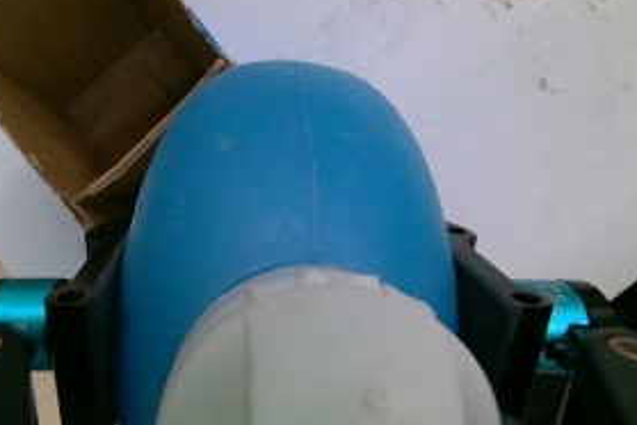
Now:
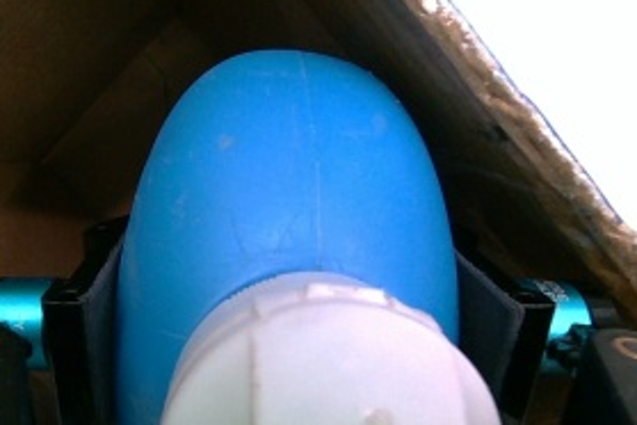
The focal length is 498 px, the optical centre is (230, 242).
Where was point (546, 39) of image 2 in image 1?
[446, 143]
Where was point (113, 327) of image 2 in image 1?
on the gripper
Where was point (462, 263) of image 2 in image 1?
on the gripper
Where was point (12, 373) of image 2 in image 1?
on the gripper
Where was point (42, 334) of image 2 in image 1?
on the gripper
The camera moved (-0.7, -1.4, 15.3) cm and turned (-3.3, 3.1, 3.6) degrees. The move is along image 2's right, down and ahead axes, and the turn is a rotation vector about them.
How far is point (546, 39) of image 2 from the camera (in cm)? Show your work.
In image 1: (446, 143)
Lens distortion: small
With the camera's turn undone = (446, 143) rotated by (3.3, -3.1, -3.6) degrees = (410, 103)
Shift in x = 410 - 546 = -136 px
Pixels from centre = 410 - 230 = 180 px
Depth = (focal length * move right - pixels from centre * move ahead) / shift = (498 * (-0.7) - 180 * 15.3) / (-136) = (-348.6 - 2754) / (-136) = -3102.6 / (-136) = 22.8 cm
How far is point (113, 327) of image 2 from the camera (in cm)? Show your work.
In image 1: it moves with the camera, so can't triangulate
Depth by eye: about 8.8 cm
